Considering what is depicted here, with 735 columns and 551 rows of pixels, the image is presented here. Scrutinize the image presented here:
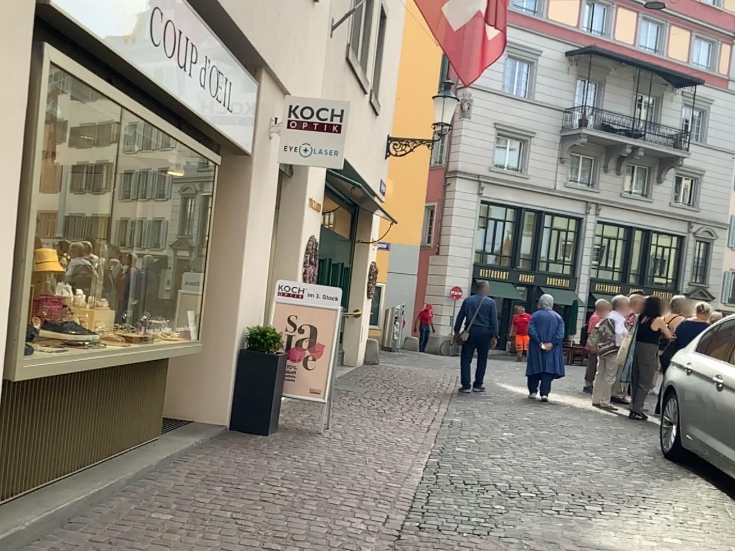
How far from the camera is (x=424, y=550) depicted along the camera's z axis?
4.68m

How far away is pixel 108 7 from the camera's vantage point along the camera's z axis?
4.62 meters

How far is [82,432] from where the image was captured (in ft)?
15.7

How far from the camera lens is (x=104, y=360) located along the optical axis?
4625 millimetres

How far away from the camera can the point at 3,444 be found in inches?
164
